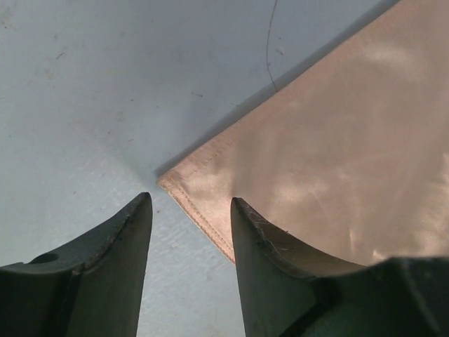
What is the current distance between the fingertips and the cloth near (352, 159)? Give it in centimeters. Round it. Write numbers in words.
nine centimetres
